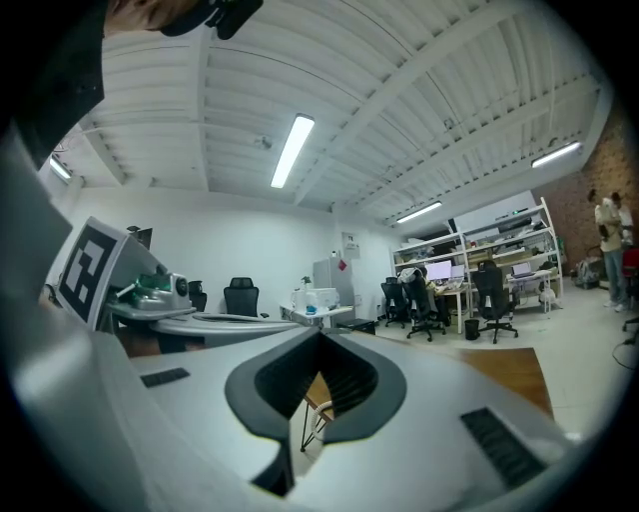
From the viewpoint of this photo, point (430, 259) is 3.04 meters away.
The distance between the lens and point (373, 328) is 1.92 meters.
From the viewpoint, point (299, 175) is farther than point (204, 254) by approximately 0.38 meters.
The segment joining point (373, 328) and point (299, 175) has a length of 2.67 meters.
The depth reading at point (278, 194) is 2.86 meters.
